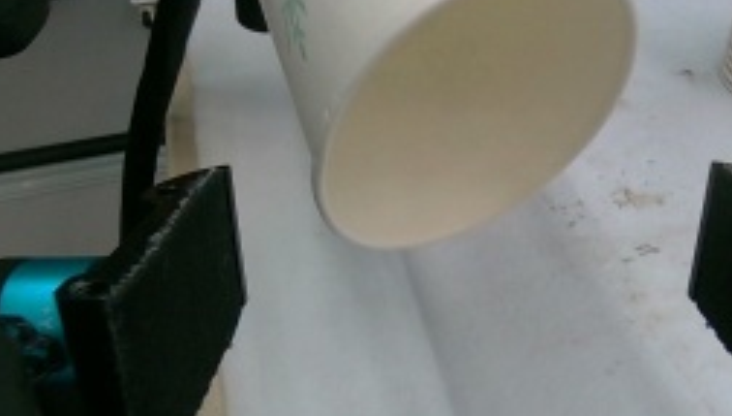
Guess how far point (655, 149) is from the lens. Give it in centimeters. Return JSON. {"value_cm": 28.1}
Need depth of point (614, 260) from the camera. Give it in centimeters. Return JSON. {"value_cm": 23.2}
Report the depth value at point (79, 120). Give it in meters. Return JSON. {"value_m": 1.660}
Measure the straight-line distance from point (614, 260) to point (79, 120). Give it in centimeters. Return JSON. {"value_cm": 165.9}
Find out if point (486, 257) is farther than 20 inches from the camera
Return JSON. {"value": false}
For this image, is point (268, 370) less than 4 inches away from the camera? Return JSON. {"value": false}
